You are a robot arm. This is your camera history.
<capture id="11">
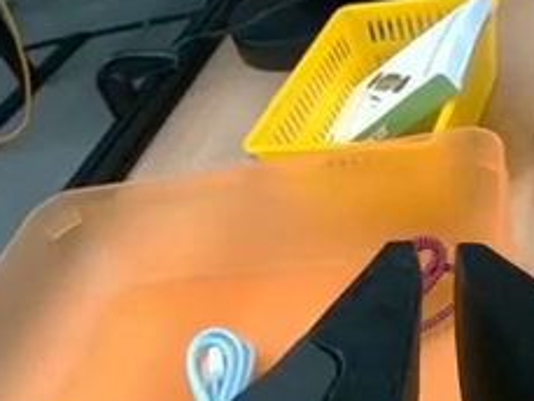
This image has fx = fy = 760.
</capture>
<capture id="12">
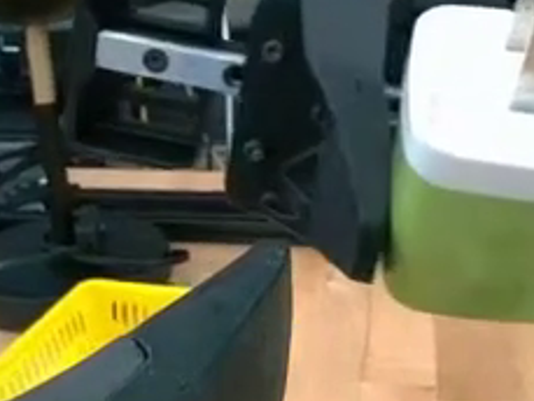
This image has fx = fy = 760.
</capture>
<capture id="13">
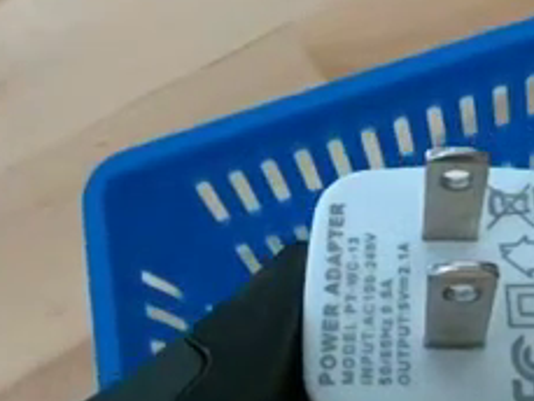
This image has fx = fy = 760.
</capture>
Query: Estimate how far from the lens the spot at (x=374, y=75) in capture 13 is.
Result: Roughly 14 cm from the viewpoint.
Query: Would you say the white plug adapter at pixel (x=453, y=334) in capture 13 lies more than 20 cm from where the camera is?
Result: No.
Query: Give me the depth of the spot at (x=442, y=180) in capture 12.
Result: Looks like 10 cm.
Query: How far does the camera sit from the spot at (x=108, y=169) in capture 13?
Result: It's 14 cm away.
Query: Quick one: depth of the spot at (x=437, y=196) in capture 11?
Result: That's 36 cm.
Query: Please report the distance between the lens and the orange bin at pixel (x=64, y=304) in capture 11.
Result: Around 43 cm.
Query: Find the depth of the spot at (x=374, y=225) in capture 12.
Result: 12 cm.
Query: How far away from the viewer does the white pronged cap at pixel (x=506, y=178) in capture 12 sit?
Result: It's roughly 9 cm from the lens.
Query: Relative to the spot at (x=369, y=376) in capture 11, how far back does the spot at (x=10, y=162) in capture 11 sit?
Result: Close to 266 cm.
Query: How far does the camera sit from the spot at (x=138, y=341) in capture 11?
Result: Maybe 41 cm.
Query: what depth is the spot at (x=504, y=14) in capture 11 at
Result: Roughly 53 cm.
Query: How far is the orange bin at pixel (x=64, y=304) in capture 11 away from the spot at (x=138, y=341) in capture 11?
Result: 5 cm or so.
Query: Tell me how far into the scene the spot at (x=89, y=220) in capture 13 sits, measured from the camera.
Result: Somewhere near 14 cm.
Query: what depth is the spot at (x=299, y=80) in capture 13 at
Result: Looks like 20 cm.
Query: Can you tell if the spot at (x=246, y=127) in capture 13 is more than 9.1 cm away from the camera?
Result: Yes.
